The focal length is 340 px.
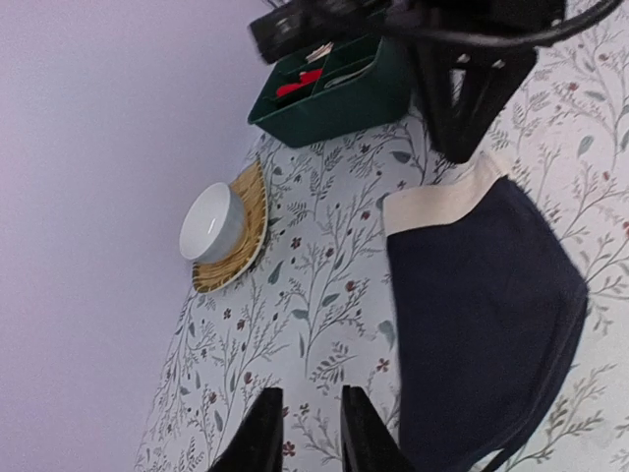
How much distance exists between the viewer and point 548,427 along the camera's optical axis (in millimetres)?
153

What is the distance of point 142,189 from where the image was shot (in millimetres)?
491

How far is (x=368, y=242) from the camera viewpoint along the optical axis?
33.3 centimetres

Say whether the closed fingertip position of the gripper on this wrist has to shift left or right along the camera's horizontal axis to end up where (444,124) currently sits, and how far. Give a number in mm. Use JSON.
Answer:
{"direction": "right", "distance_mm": 70}

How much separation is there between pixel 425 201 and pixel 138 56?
513mm

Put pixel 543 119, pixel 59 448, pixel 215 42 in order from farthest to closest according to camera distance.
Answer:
pixel 215 42 > pixel 59 448 > pixel 543 119

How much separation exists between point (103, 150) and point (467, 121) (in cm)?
49.9

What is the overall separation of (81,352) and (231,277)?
28.8 centimetres

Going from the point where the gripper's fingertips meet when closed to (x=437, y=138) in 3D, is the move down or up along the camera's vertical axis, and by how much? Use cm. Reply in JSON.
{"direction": "up", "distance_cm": 10.2}

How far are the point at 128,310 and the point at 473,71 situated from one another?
540mm

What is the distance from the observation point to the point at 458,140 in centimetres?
16.8

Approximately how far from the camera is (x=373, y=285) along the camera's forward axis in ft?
1.00

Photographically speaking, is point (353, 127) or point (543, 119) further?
point (353, 127)

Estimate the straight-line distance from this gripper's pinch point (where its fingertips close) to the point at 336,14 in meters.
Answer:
0.15

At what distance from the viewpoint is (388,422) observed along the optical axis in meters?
0.23

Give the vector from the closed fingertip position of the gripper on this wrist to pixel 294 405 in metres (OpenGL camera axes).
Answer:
(-0.018, -0.119, -0.206)

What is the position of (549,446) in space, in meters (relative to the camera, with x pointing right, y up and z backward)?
(0.152, -0.137, -0.145)

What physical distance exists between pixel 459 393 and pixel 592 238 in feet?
0.48

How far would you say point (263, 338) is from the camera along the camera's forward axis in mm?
372

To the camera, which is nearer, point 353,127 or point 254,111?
point 353,127

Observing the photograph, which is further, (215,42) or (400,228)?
(215,42)

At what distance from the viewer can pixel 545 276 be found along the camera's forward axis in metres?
0.19

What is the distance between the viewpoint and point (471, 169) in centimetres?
28.2

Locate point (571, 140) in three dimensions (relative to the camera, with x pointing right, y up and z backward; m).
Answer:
(0.221, 0.077, -0.220)

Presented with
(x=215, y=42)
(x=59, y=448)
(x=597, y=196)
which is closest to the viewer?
(x=597, y=196)

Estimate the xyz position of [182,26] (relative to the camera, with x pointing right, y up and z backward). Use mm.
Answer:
(-244, 385, -518)

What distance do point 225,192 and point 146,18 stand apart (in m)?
0.38
